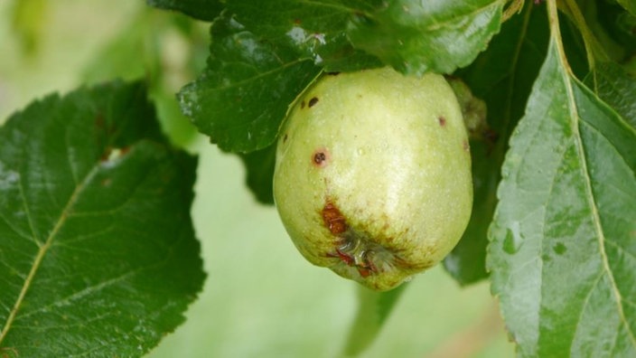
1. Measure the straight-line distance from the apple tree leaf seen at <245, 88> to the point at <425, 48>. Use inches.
2.3 inches
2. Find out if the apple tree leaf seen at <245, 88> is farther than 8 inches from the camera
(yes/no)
Yes
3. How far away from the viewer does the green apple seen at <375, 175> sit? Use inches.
12.8 inches
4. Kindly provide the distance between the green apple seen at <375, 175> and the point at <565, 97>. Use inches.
2.2 inches
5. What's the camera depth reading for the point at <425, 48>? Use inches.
12.7 inches
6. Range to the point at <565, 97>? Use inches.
13.5 inches
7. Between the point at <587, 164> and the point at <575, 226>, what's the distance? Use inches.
0.6 inches
